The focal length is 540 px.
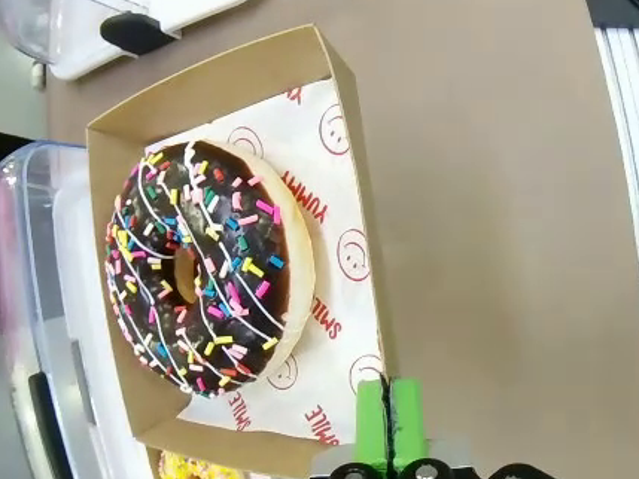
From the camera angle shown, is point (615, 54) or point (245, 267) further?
point (615, 54)

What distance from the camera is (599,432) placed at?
36.4cm

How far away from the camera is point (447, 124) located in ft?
1.34

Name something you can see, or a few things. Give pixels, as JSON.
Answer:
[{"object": "open brown cardboard tray", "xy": [210, 73]}]

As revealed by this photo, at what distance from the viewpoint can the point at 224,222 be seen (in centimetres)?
17.0

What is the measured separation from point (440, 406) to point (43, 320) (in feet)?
1.02

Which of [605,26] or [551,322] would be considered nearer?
[551,322]

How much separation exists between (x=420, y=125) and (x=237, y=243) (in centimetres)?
28.5

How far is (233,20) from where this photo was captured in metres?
0.48

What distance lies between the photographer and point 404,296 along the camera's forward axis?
1.393 ft

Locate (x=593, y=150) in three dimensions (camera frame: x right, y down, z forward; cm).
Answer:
(20.4, -6.8, 36.4)

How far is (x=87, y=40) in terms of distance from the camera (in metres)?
0.48

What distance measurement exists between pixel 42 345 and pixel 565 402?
389 mm

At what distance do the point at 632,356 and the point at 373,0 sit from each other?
0.36 meters

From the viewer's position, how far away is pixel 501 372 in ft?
1.30

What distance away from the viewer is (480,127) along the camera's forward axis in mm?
398

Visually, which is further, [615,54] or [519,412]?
[615,54]

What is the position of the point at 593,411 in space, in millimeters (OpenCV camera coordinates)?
(210, 134, 366)
